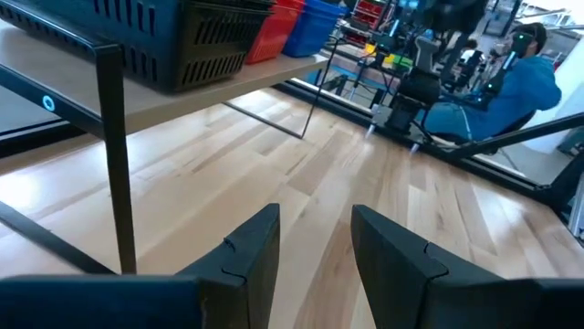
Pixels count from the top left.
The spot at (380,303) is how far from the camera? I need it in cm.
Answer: 8.1
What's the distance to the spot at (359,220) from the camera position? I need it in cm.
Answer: 9.4
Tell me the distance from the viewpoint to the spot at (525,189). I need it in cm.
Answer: 64.7
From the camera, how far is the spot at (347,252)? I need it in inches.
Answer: 12.8
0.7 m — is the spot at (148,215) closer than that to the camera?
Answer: Yes
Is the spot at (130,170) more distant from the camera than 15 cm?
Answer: Yes
